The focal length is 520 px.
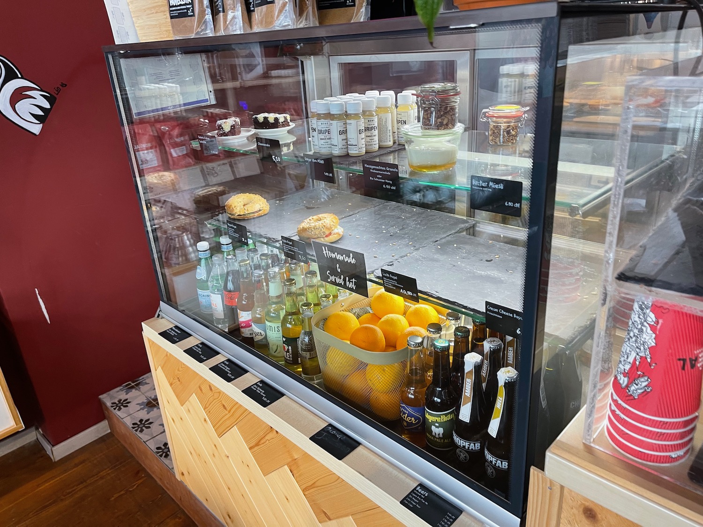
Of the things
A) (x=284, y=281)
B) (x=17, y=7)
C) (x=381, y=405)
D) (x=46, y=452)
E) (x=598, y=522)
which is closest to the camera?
(x=598, y=522)

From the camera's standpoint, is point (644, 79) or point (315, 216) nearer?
point (644, 79)

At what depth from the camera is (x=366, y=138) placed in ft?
4.19

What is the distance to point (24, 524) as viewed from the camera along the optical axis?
219 cm

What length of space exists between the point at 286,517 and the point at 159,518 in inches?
39.6

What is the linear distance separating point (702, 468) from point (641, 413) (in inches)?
4.2

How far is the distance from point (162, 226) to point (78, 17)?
1.12 meters

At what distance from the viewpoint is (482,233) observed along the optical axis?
3.92 ft

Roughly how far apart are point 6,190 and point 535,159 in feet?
7.39

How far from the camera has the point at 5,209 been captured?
7.23 ft

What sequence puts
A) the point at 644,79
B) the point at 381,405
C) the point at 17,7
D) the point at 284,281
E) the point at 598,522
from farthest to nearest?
the point at 17,7 → the point at 284,281 → the point at 381,405 → the point at 598,522 → the point at 644,79

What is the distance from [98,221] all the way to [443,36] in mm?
2141

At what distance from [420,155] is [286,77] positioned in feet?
1.97

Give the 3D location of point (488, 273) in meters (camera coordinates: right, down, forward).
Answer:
(0.29, 0.02, 1.10)

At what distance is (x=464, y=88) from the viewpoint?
3.70ft

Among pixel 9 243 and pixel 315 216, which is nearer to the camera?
pixel 315 216

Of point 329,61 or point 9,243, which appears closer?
point 329,61

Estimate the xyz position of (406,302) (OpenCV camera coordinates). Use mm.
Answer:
(141, 100, 1346)

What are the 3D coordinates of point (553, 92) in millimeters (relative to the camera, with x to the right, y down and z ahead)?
(259, -219, 673)

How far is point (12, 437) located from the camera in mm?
2596

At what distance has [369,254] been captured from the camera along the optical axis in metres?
1.26

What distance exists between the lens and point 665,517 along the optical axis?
2.07 feet

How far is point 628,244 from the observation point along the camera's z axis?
64 centimetres
